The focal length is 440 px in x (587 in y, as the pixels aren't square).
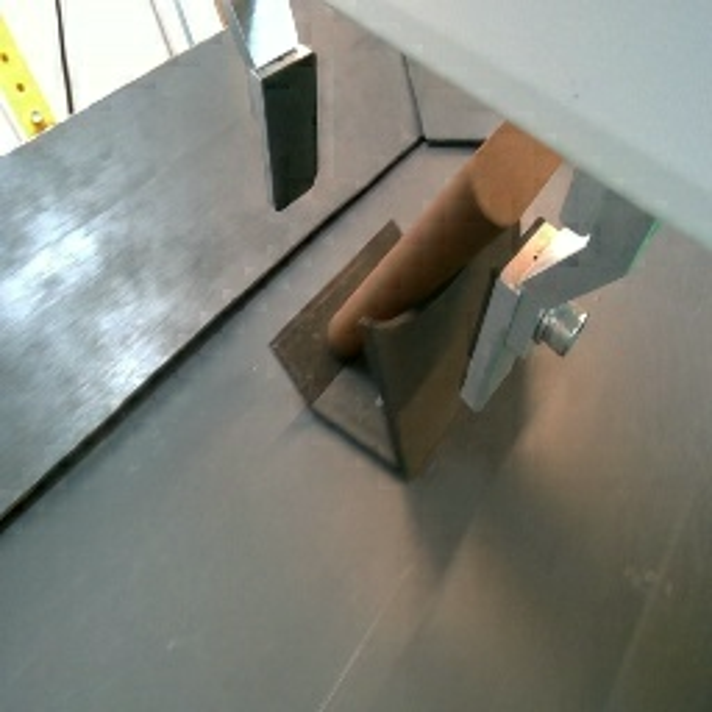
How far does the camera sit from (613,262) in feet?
0.289

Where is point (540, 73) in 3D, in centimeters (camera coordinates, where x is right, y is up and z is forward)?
(2.9, 3.3, 6.6)

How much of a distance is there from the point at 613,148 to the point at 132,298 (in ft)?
1.214

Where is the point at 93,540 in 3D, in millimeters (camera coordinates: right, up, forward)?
(-158, -85, 268)

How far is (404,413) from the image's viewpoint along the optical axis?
20.7 cm

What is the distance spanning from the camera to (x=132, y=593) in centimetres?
23.3

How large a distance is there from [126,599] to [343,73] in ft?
1.453

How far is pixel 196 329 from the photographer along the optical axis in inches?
14.47

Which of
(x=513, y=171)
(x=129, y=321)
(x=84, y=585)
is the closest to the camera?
(x=513, y=171)

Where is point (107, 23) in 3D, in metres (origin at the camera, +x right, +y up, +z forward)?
(-0.270, 0.282, 0.482)

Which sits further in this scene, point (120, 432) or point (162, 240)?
point (162, 240)

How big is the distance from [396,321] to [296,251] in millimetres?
256

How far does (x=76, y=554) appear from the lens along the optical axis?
0.869ft

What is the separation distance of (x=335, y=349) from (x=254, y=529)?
3.84 inches

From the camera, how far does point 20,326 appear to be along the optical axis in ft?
1.092

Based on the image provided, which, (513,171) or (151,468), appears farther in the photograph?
(151,468)

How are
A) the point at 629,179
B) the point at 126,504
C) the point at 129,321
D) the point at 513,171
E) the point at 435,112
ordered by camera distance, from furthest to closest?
1. the point at 435,112
2. the point at 129,321
3. the point at 126,504
4. the point at 513,171
5. the point at 629,179

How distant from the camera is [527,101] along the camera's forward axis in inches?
2.71

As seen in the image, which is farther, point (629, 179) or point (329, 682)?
point (329, 682)

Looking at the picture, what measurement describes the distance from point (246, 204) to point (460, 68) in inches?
14.39

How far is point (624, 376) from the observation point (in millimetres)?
219

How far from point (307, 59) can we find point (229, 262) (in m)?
0.263

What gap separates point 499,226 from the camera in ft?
0.491
